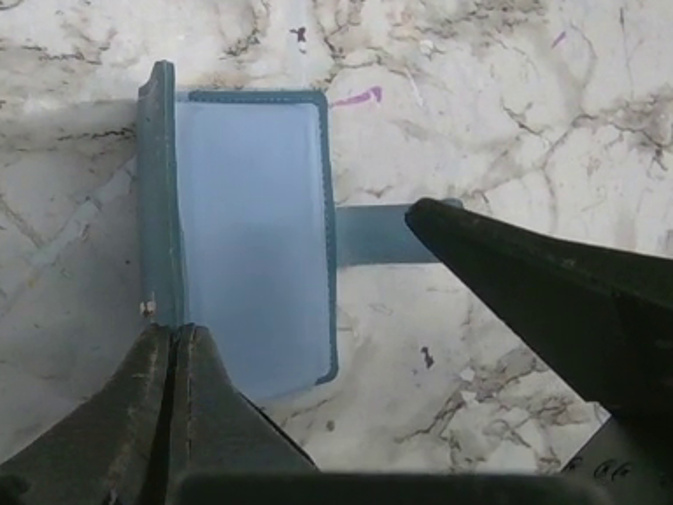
> Between pixel (207, 132) and pixel (575, 6), which is at greater depth?
pixel (575, 6)
> I want to know how far pixel (502, 11) is from the camera.
approx. 33.0 centimetres
> What's the distance from my viewpoint to pixel (272, 295)?
approx. 25.1 centimetres
